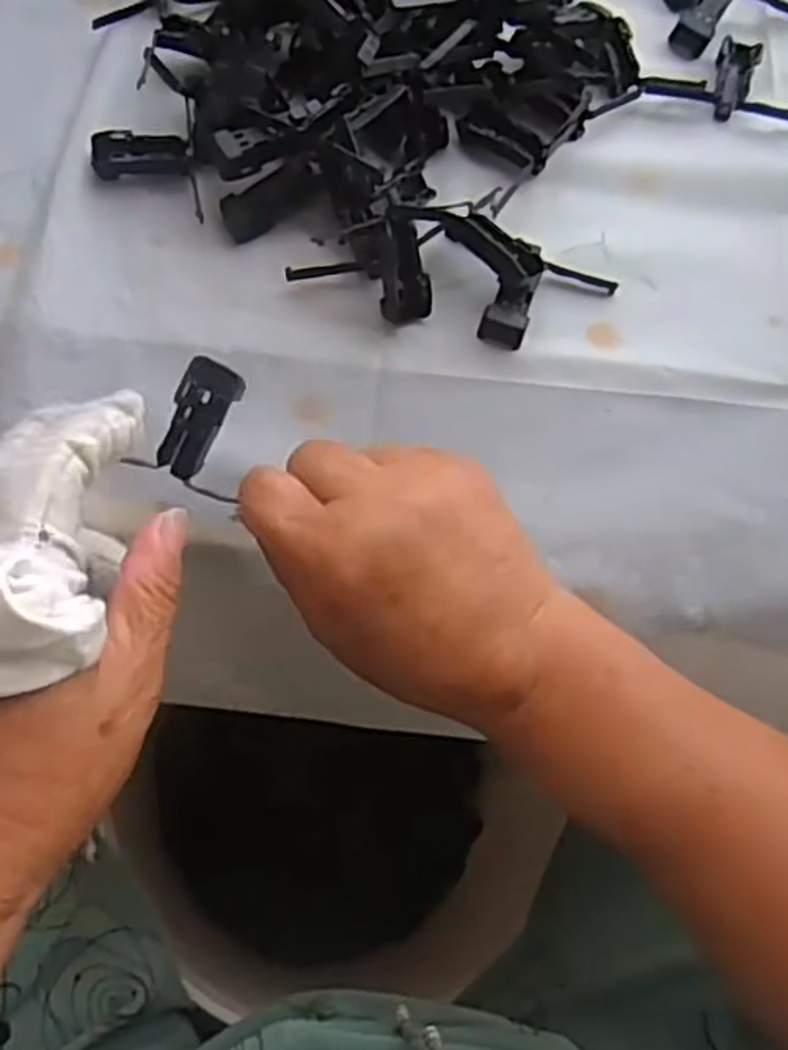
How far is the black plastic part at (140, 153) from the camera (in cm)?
43.1
